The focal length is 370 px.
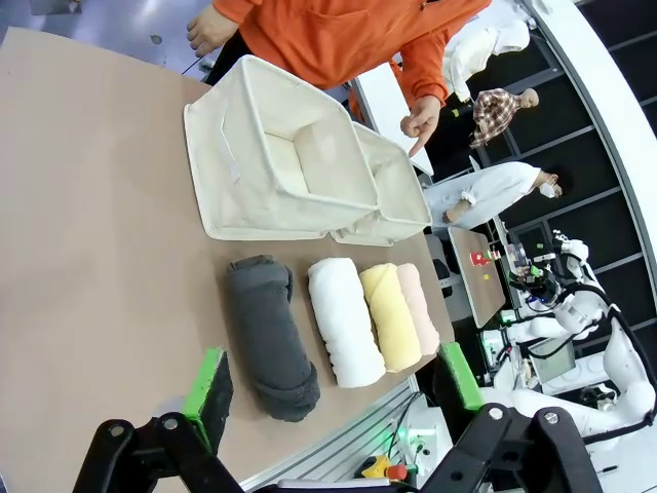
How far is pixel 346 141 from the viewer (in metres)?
0.67

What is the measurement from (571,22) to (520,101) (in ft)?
5.68

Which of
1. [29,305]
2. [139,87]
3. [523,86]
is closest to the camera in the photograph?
[29,305]

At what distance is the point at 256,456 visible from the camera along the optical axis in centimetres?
40.9

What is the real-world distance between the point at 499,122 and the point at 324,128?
9.563 feet

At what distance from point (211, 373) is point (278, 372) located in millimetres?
305

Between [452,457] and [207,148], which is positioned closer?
[452,457]

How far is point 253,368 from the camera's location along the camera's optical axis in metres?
0.43

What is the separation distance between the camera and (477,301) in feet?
6.62

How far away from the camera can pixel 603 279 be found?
3.37 meters

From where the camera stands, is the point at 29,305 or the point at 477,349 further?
the point at 477,349

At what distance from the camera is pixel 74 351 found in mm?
286

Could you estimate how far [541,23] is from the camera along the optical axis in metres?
3.24

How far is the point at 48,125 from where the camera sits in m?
0.32

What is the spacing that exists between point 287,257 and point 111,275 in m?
0.30

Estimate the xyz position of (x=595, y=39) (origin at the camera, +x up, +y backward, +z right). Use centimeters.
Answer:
(240.6, -289.0, 304.2)

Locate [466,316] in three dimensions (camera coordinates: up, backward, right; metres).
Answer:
(-0.372, -2.028, 0.808)

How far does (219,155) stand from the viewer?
460 millimetres

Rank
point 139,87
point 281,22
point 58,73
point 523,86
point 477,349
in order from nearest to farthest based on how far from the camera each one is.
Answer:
1. point 58,73
2. point 139,87
3. point 281,22
4. point 477,349
5. point 523,86

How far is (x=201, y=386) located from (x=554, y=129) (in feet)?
14.96

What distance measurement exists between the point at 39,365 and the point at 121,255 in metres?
0.15

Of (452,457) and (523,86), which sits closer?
(452,457)

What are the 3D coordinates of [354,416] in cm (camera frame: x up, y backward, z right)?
(-28.1, -59.5, 4.8)
